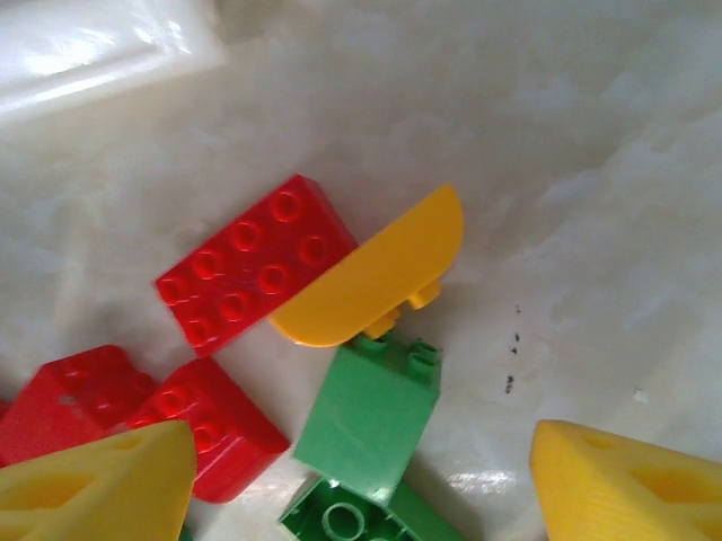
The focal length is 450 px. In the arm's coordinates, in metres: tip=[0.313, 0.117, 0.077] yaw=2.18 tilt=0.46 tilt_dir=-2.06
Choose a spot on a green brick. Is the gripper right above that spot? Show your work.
Green brick: pixel (373, 413)
Where the gripper would land: (388, 396)
Gap right in the image ≈ -0.005 m
Gap up in the image ≈ -0.005 m
Image right, in the arm's axes = (cos(yaw), sin(yaw)) = (cos(2.18), sin(2.18)) = (-0.572, 0.820)
Image up, in the arm's axes = (-sin(yaw), cos(yaw)) = (-0.820, -0.572)
Move = gap right · image right + gap up · image up = -0.005 · (-0.572, 0.820) + (-0.005) · (-0.820, -0.572) = (0.007, -0.001) m
Goal = tip + move = (0.313, 0.117) + (0.007, -0.001) = (0.320, 0.116) m
Length of the move = √(0.007² + (-0.001)²) = 0.007 m
Lined up (within 0.02 m)? 0.007 < 0.02, so yes
